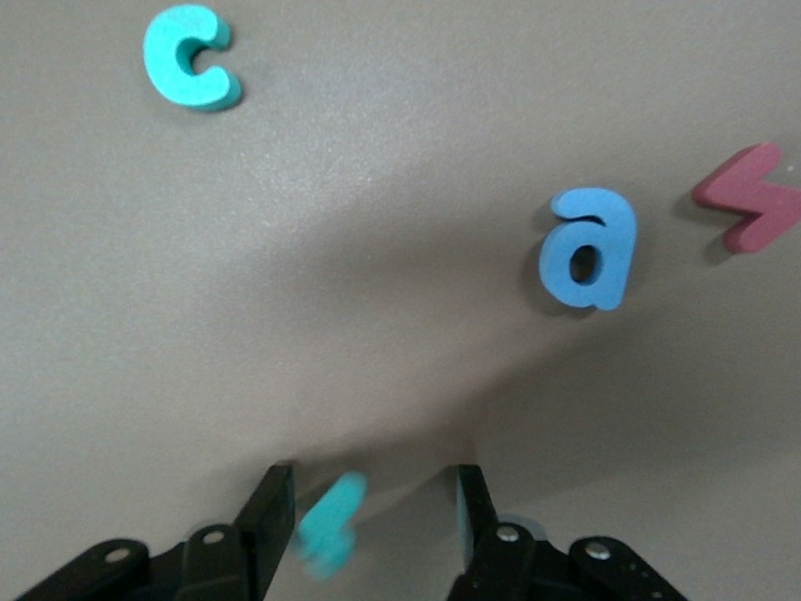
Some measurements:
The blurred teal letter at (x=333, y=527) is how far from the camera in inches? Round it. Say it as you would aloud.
Six inches

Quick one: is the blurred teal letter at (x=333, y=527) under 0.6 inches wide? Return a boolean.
False

